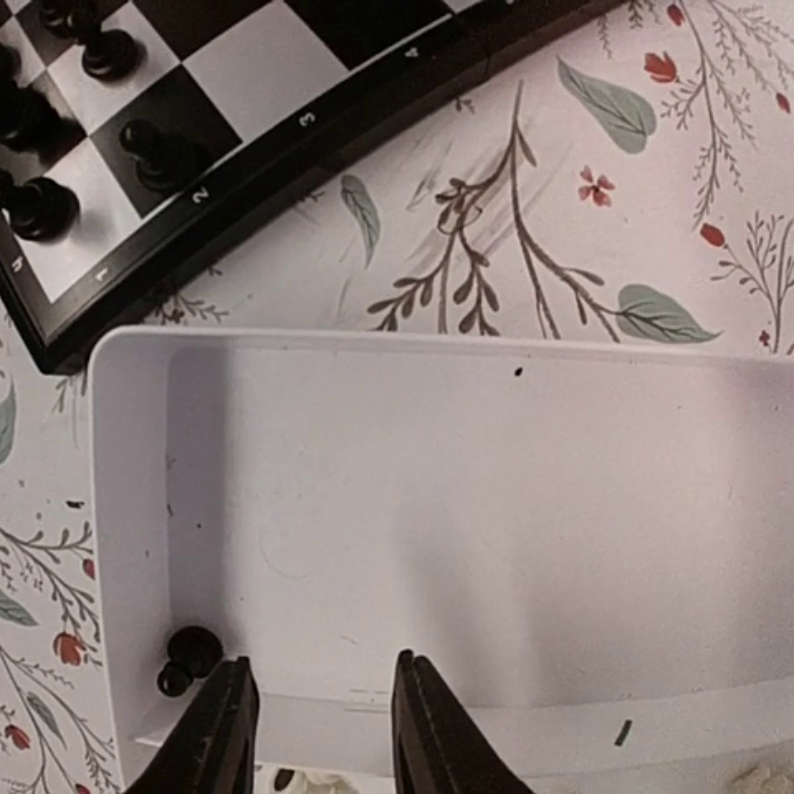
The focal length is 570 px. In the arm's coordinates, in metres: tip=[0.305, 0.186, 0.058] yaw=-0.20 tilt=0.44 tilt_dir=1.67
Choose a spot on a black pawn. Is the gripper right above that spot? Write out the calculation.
Black pawn: pixel (196, 649)
Spot straight below the gripper: (346, 587)
Error right in the picture ≈ -0.041 m
Error up in the picture ≈ -0.019 m
Picture right, in the arm's axes = (cos(yaw), sin(yaw)) = (cos(-0.20), sin(-0.20)) = (0.980, -0.199)
Picture up, in the arm's axes = (-sin(yaw), cos(yaw)) = (0.199, 0.980)
Move = error right * picture right + error up * picture up = -0.041 * (0.980, -0.199) + (-0.019) * (0.199, 0.980) = (-0.044, -0.010) m
Goal = tip + move = (0.305, 0.186) + (-0.044, -0.010) = (0.261, 0.176) m
Length of the move = sqrt((-0.044)^2 + (-0.010)^2) = 0.045 m
Lined up (within 0.02 m)? 0.045 >= 0.02, so no
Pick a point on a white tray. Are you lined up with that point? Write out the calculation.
White tray: pixel (596, 528)
Spot straight below the gripper: (346, 587)
Error right in the picture ≈ 0.066 m
Error up in the picture ≈ 0.014 m
Picture right, in the arm's axes = (cos(yaw), sin(yaw)) = (cos(-0.20), sin(-0.20)) = (0.980, -0.199)
Picture up, in the arm's axes = (-sin(yaw), cos(yaw)) = (0.199, 0.980)
Move = error right * picture right + error up * picture up = 0.066 * (0.980, -0.199) + 0.014 * (0.199, 0.980) = (0.067, 0.001) m
Goal = tip + move = (0.305, 0.186) + (0.067, 0.001) = (0.372, 0.187) m
Length of the move = sqrt(0.067^2 + 0.001^2) = 0.067 m
Lined up (within 0.02 m)? 0.067 >= 0.02, so no
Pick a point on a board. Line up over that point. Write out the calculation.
Board: pixel (283, 90)
Spot straight below the gripper: (346, 587)
Error right in the picture ≈ -0.011 m
Error up in the picture ≈ 0.125 m
Picture right, in the arm's axes = (cos(yaw), sin(yaw)) = (cos(-0.20), sin(-0.20)) = (0.980, -0.199)
Picture up, in the arm's axes = (-sin(yaw), cos(yaw)) = (0.199, 0.980)
Move = error right * picture right + error up * picture up = -0.011 * (0.980, -0.199) + 0.125 * (0.199, 0.980) = (0.014, 0.125) m
Goal = tip + move = (0.305, 0.186) + (0.014, 0.125) = (0.319, 0.311) m
Length of the move = sqrt(0.014^2 + 0.125^2) = 0.126 m
Lined up to begin with (within 0.02 m)? 0.126 >= 0.02, so no
